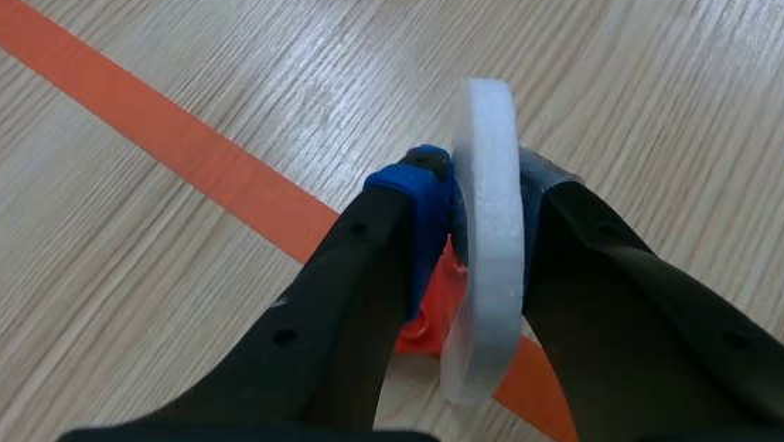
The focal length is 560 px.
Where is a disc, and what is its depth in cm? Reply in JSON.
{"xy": [487, 238], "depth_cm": 11.1}
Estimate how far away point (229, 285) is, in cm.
18.0
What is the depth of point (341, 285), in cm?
9.4
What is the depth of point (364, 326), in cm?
9.7
